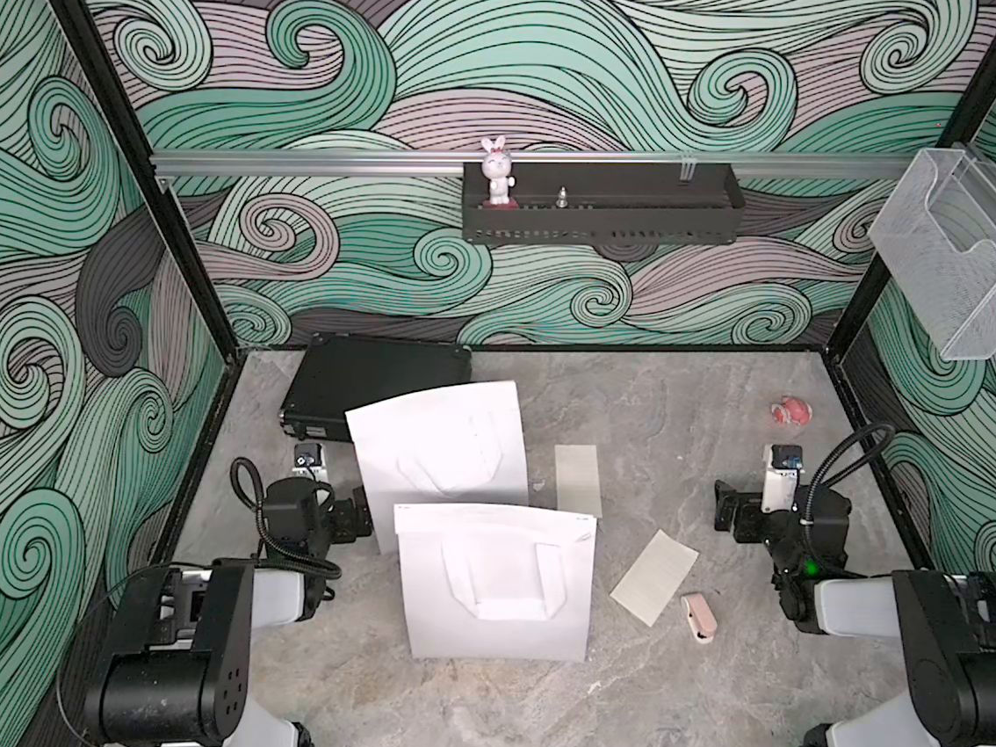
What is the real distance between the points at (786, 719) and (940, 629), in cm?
41.0
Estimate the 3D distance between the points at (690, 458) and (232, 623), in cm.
79.7
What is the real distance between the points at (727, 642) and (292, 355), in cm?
90.4
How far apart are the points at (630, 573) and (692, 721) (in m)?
0.208
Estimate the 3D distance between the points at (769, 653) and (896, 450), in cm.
47.6
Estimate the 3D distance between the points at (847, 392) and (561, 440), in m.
0.587
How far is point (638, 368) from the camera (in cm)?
121.4
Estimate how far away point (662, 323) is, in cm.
124.0
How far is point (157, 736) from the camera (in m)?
0.449
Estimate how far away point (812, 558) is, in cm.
72.8
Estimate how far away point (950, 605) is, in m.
0.492
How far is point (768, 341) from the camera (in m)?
1.277
